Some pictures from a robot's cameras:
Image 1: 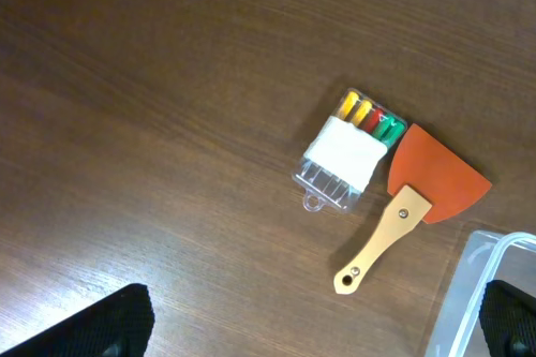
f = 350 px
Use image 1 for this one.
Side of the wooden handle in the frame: right.
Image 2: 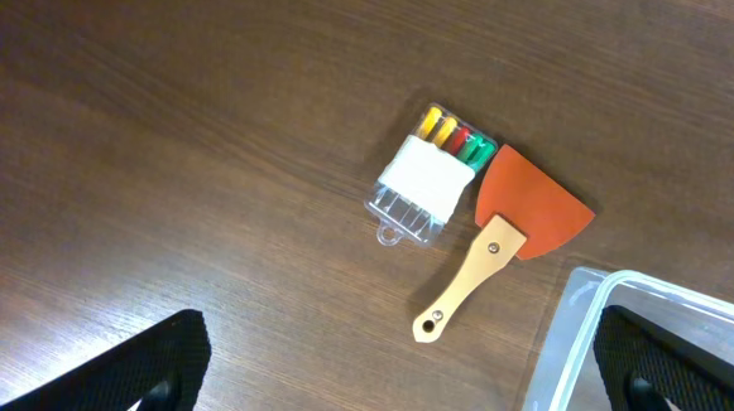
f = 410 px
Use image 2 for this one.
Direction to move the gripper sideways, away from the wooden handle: left.
